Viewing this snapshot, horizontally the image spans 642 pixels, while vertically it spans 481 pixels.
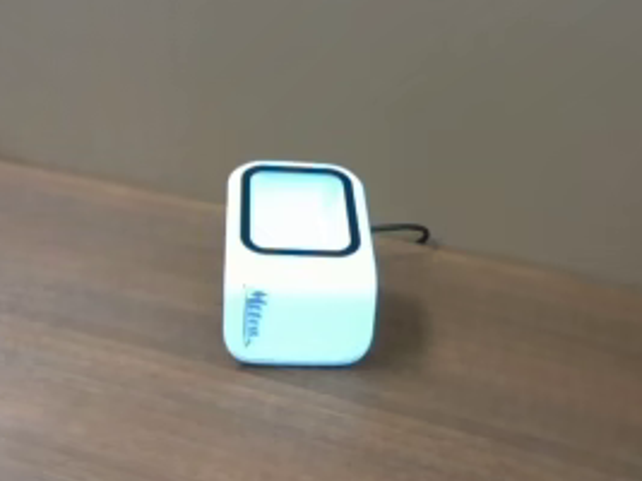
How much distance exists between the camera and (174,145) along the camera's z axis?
68.9 cm

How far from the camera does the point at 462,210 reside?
629 millimetres

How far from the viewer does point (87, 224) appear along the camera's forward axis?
2.081 feet

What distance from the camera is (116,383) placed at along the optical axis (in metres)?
0.44

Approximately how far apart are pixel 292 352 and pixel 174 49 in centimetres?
31.2

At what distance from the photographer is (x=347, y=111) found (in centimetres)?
62.6

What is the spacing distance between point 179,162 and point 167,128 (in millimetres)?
31

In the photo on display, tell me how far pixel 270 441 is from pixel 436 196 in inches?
11.46

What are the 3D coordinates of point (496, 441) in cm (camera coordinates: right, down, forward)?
(9.6, 10.9, 41.9)

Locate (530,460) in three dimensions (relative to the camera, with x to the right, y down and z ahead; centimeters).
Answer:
(11.1, 11.6, 40.6)

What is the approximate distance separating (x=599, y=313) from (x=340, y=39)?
284 millimetres

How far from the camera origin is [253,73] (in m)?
0.64

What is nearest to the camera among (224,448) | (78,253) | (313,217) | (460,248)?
(224,448)

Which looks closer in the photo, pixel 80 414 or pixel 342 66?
pixel 80 414

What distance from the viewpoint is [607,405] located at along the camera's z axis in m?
0.46

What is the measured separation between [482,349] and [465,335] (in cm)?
1.8

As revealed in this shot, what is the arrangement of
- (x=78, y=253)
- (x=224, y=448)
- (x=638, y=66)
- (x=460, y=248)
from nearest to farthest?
(x=224, y=448), (x=638, y=66), (x=78, y=253), (x=460, y=248)

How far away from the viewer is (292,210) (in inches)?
19.38

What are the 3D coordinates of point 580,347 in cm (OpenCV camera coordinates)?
(17.5, 7.2, 51.8)

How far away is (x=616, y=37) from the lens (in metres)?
0.54

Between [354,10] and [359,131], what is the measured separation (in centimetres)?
9.4

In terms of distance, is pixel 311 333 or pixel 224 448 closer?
pixel 224 448

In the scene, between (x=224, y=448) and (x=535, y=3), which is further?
(x=535, y=3)
